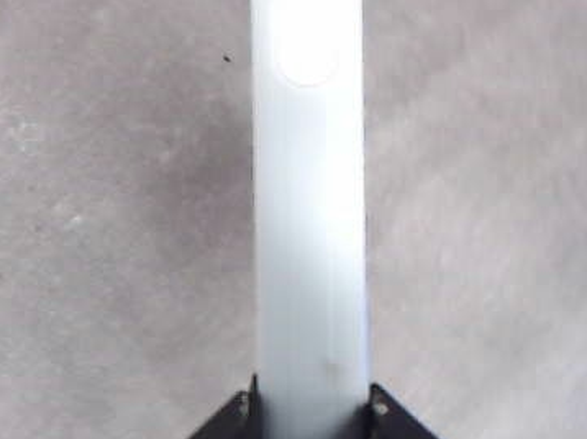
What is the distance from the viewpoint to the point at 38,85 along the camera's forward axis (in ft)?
1.21

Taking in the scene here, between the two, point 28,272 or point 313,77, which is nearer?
point 313,77

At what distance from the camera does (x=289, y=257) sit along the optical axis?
11.7cm

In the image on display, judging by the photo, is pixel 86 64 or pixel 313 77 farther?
pixel 86 64

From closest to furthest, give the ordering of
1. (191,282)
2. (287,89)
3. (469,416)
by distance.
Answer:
(287,89) < (469,416) < (191,282)

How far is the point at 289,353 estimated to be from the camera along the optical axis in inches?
4.59

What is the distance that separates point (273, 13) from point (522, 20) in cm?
25.8

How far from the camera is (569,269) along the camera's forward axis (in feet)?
1.03

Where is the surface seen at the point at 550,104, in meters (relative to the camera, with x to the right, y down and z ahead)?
(0.115, -0.052, 0.334)

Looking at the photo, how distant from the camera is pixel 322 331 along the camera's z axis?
11.7 cm

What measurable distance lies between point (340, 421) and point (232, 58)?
268mm

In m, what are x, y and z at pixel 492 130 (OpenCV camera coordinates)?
(0.089, -0.040, 0.334)

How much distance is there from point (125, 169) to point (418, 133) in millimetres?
136

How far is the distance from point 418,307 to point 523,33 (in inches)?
5.35

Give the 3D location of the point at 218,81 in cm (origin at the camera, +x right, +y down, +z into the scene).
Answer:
(-3.5, -6.5, 35.6)

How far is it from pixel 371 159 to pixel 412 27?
0.222 ft

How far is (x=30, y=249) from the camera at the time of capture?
34.6 cm

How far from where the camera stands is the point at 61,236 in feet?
1.13

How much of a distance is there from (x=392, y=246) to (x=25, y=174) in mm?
175

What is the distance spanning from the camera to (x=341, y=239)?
0.12 m

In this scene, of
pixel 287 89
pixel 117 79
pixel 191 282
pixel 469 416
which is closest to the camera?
pixel 287 89

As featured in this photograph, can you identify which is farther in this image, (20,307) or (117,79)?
(117,79)

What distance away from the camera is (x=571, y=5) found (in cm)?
34.5
